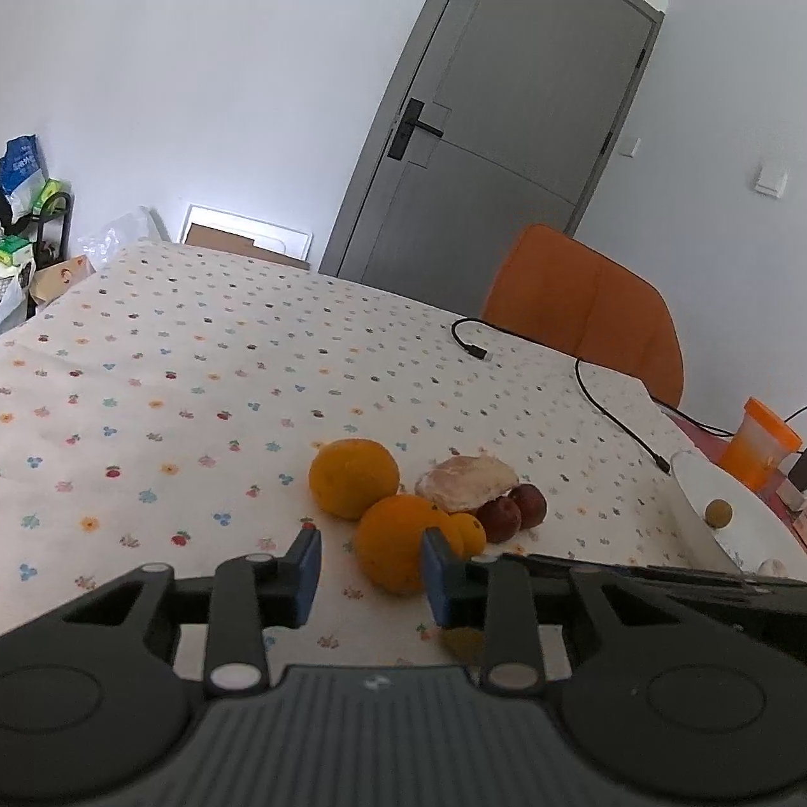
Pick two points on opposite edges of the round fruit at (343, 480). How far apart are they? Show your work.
Physical size ≈ 3.8 cm
Edge pixels: (315, 500), (386, 451)
Size in pixels = √((386 - 315)² + (500 - 451)²) = 86 px
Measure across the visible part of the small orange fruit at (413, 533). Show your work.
Physical size ≈ 3.9 cm
Edge pixels: (365, 574), (441, 510)
Size in pixels = √((441 - 365)² + (574 - 510)²) = 99 px
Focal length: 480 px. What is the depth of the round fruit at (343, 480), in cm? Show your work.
Depth = focal length · physical size / size in pixels = 480 · 3.8 / 86 = 21.2 cm
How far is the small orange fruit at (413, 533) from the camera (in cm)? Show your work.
Depth = focal length · physical size / size in pixels = 480 · 3.9 / 99 = 18.9 cm
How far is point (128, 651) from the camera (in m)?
0.060
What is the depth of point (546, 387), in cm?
46.5
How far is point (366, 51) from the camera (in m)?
1.230
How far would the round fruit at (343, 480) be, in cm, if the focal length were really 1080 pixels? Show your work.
Depth = focal length · physical size / size in pixels = 1080 · 3.8 / 86 = 47.7 cm
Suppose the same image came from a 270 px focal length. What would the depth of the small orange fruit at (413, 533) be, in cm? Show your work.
Depth = focal length · physical size / size in pixels = 270 · 3.9 / 99 = 10.6 cm
